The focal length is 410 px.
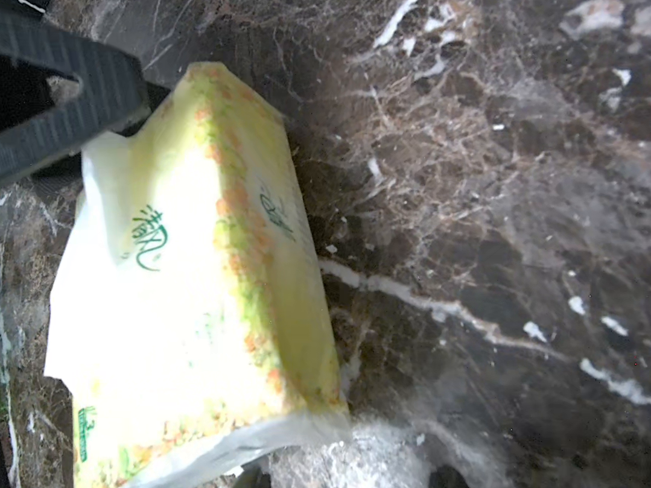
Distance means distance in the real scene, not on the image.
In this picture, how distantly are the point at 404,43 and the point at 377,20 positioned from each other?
0.065ft

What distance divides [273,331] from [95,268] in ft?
0.231

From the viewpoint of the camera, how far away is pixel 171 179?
0.434 feet

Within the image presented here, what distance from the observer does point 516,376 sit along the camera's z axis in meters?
0.112

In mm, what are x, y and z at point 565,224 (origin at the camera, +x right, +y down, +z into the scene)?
(70, -5, 115)

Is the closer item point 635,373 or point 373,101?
point 635,373

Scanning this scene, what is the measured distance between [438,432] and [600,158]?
89 millimetres

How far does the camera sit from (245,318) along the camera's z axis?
105 millimetres

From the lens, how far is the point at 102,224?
5.30 inches

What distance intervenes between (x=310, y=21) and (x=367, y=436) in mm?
173

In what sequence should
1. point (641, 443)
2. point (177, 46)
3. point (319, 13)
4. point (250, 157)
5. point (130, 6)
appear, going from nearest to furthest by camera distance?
point (641, 443), point (250, 157), point (319, 13), point (177, 46), point (130, 6)

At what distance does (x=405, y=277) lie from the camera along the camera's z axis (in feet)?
0.454

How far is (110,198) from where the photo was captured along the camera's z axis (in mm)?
137

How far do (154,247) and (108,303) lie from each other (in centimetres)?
2.3

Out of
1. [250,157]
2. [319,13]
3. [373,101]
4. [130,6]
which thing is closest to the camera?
[250,157]

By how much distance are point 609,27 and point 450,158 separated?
5.8 cm

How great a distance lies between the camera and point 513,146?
0.422 feet

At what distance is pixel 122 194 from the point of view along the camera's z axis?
0.456ft

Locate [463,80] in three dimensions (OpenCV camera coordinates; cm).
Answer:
(5.0, -5.5, 14.4)

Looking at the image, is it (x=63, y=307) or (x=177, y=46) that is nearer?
(x=63, y=307)

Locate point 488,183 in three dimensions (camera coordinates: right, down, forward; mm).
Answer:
(53, -18, 130)

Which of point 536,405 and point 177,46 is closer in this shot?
point 536,405

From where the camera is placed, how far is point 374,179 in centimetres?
15.5
